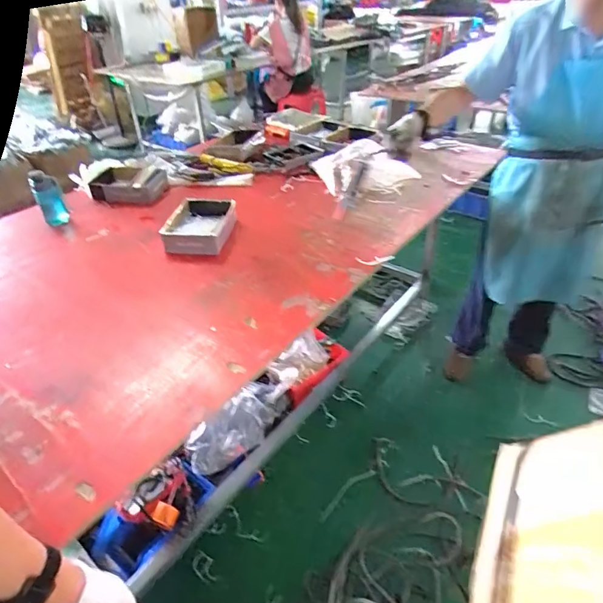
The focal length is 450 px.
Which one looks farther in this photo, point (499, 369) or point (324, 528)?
point (499, 369)

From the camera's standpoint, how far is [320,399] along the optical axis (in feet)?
6.016

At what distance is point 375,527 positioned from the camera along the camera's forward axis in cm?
144.8

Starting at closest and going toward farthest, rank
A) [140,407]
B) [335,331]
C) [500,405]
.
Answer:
1. [140,407]
2. [500,405]
3. [335,331]

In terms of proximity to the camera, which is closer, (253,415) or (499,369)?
(253,415)

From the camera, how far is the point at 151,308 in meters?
1.176

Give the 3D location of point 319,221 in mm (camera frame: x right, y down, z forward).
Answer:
(59, -265, 1467)

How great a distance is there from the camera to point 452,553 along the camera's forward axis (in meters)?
1.352

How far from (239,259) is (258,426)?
25.61 inches

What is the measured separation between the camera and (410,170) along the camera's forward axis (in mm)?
1637

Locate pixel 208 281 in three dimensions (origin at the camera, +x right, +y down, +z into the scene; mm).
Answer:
(-256, -56, 1226)

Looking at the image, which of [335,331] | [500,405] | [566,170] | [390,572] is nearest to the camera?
[390,572]

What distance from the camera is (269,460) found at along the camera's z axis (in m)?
1.623

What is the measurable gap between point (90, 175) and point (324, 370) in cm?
118.5

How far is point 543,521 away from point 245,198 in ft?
4.540

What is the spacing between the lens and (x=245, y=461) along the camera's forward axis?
59.77 inches

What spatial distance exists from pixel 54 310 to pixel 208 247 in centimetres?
43.9

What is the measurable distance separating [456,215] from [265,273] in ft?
6.359

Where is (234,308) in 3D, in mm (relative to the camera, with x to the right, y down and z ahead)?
(-168, 18, 1119)

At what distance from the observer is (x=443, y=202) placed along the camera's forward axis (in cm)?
152.1

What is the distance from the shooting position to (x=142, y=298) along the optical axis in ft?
3.993

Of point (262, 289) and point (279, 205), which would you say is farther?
point (279, 205)

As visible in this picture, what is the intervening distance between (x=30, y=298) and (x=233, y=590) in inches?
40.29
